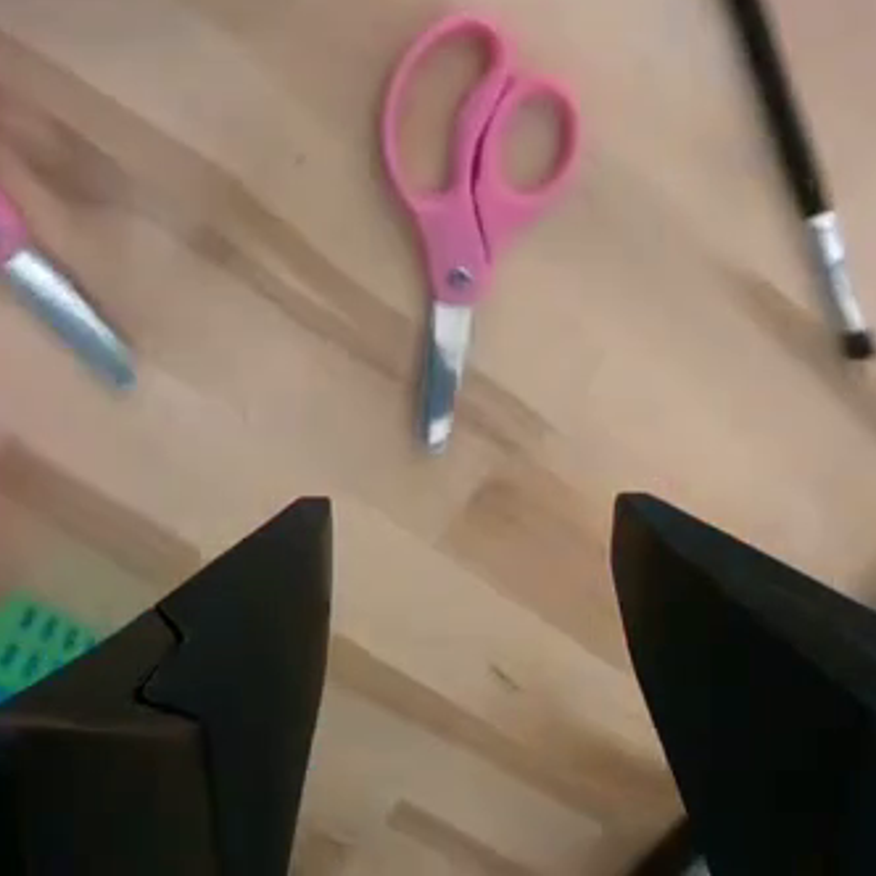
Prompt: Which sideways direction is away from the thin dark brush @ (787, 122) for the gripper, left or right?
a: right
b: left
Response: b: left

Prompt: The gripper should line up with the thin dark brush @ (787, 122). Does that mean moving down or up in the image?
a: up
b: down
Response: a: up

